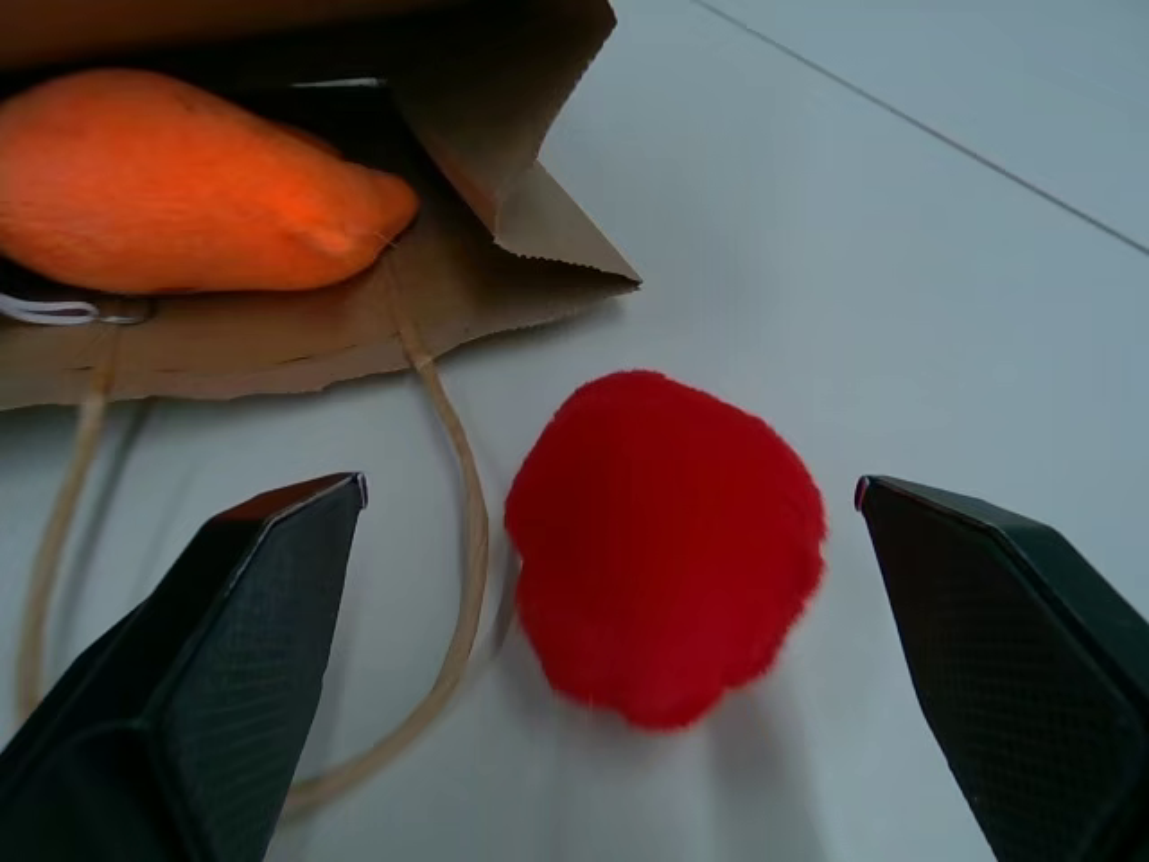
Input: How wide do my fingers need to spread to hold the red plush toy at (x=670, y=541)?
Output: 5.3 cm
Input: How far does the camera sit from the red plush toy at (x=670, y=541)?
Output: 10.9 cm
